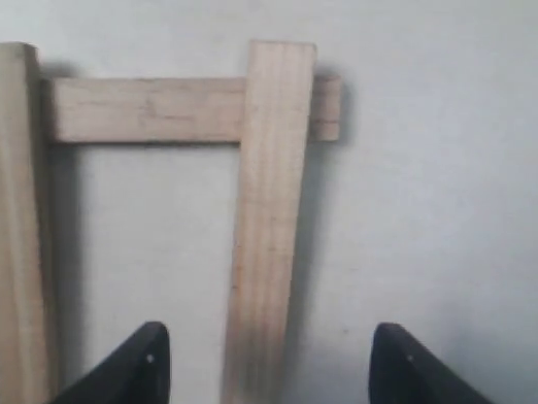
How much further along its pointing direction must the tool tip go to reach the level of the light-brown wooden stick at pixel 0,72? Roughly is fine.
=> approx. 29 mm
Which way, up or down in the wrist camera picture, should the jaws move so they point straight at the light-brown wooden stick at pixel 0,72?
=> up
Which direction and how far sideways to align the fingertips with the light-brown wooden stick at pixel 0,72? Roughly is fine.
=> left 66 mm
